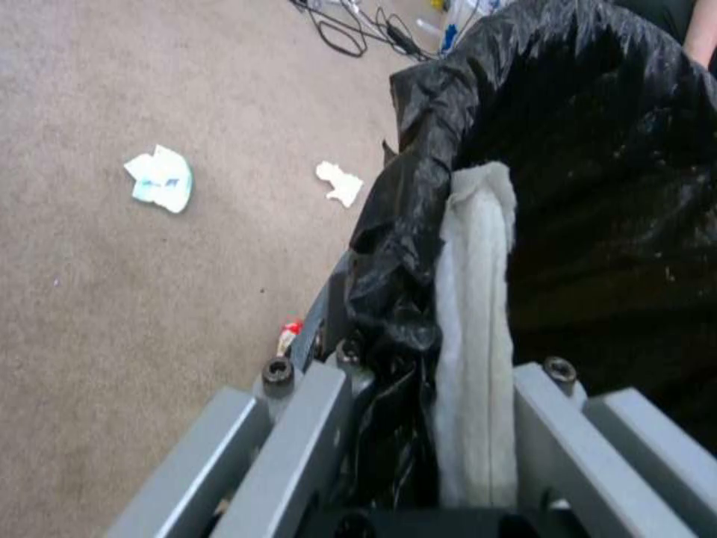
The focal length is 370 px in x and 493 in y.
### Is it the black bag at (582, 150) or the surface at (176, 189) that's closer to the camera? Tell me briefly.
The black bag at (582, 150) is closer to the camera.

### Can you tell me whether the surface at (565, 231) or the surface at (523, 406) is closer to the camera? Tell me briefly.
The surface at (523, 406).

### Which of the surface at (223, 203) and the surface at (506, 102) is at the front, depth-wise? Tell me briefly.
It's the surface at (506, 102).

### From the camera's point of view, which is nearer: the surface at (183, 138) or the surface at (183, 414)? Tell me briefly.
That's the surface at (183, 414).

### Estimate the true distance between the surface at (565, 231) and the surface at (223, 203). A rough figure will do. Tell me briefly.
Just about 63 cm.

